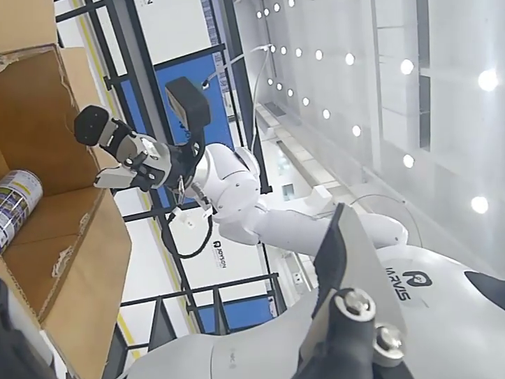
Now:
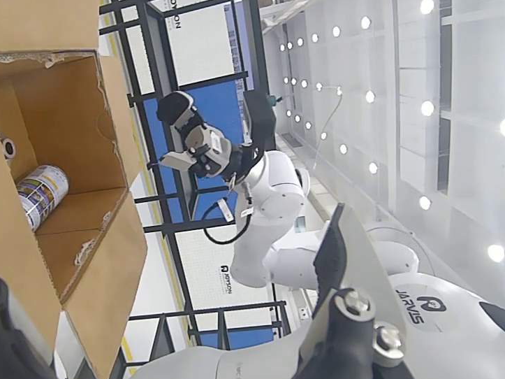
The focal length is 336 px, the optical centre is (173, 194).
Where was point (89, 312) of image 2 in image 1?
[70, 325]
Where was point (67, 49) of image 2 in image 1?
[20, 48]
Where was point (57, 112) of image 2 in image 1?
[22, 113]
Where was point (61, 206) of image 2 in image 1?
[37, 212]
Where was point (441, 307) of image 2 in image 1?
[427, 281]
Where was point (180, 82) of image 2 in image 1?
[154, 60]
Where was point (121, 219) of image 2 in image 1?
[100, 217]
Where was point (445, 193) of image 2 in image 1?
[427, 150]
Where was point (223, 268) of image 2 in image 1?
[216, 243]
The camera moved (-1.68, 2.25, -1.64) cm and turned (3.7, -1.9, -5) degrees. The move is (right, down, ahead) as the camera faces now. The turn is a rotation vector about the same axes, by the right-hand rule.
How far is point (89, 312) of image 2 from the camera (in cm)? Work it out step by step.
In image 1: (70, 325)
Lens distortion: small
With the camera's turn undone = (70, 325) rotated by (-3.7, 1.9, 5) degrees = (67, 340)
Shift in y = 340 - 312 = 28 px
Pixels from centre = 340 - 194 = 146 px
Depth = (focal length * move down - pixels from centre * move ahead) / shift = (336 * 2.25 - 146 * (-1.64)) / 28 = (756 - (-239.44)) / 28 = 995.44 / 28 = 35.6 cm
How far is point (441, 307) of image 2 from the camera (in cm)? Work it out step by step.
In image 1: (427, 281)
Lens distortion: too large to triangulate
Estimated depth: about 43.1 cm
